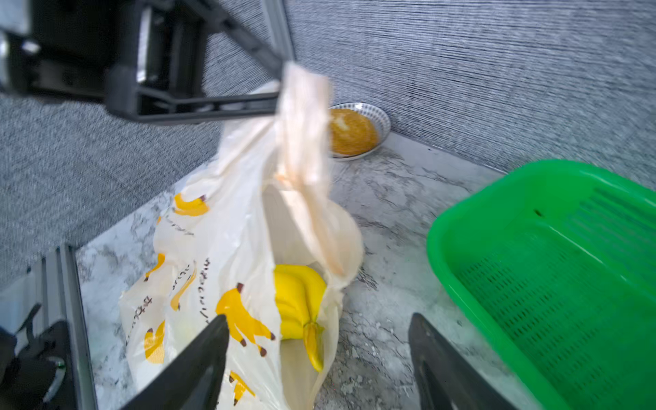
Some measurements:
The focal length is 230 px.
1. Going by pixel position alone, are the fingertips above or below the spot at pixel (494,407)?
above
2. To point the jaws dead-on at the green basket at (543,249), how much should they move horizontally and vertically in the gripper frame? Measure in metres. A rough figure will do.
0.33 m to the right, 0.13 m down
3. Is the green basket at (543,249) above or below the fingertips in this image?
above
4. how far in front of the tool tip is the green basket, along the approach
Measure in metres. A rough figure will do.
0.22 m
